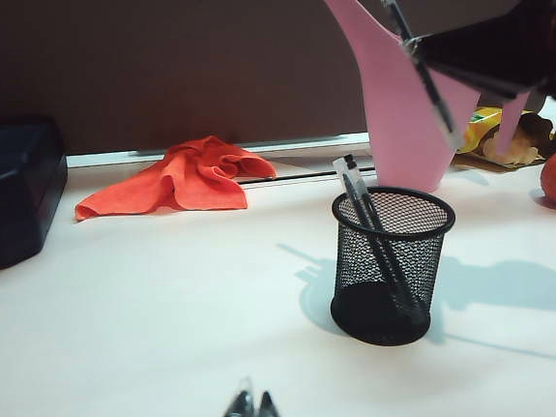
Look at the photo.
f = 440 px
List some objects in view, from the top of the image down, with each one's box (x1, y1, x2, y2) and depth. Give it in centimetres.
pink plastic pitcher: [325, 0, 480, 192]; 56.3 cm
yellow snack bag: [456, 107, 553, 167]; 72.6 cm
orange cloth: [75, 136, 276, 221]; 61.0 cm
black mesh pen holder: [331, 187, 455, 345]; 31.1 cm

